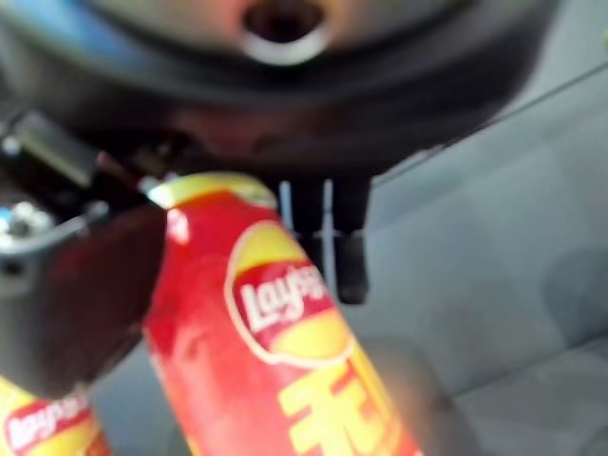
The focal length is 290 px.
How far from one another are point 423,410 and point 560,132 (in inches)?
11.10

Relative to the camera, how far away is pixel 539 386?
0.734 ft

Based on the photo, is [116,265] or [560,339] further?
[560,339]

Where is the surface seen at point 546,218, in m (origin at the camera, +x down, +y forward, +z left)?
(-0.017, 0.255, -0.217)

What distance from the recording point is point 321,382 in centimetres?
6.5

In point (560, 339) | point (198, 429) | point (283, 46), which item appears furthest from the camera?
point (560, 339)

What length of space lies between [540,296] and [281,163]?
288 millimetres

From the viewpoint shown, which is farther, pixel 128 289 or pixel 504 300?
pixel 504 300

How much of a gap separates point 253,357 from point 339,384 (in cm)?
2.1

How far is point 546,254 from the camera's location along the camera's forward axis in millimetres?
254

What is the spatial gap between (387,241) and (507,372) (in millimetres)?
154

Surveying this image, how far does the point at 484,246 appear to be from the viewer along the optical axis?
0.866 ft

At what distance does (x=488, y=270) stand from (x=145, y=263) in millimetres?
284

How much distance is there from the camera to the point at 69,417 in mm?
99

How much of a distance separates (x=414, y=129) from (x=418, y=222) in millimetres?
232

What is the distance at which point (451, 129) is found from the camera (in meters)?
0.065

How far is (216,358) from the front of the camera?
0.066 m

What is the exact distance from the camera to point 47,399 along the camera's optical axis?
61 millimetres

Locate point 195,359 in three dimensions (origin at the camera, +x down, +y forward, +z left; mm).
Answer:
(28, 67, 25)

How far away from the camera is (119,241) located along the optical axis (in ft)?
0.200

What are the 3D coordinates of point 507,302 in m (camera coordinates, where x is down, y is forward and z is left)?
(0.058, 0.257, -0.183)

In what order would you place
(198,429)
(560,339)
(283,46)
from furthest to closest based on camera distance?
(560,339) → (198,429) → (283,46)

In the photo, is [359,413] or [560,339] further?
[560,339]
